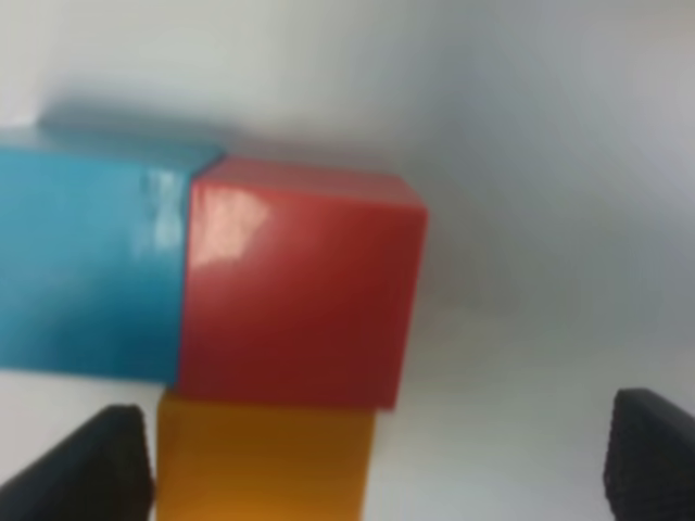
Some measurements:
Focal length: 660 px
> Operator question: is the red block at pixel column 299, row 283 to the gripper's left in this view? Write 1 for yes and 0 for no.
1
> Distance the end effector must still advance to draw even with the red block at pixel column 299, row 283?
~0.3 in.
